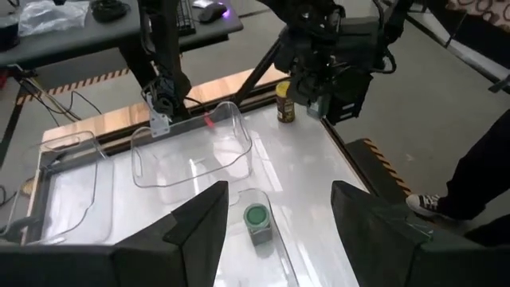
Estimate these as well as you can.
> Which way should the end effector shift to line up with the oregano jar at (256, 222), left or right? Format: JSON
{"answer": "left"}
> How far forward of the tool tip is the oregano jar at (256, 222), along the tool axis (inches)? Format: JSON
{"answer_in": 10.8}
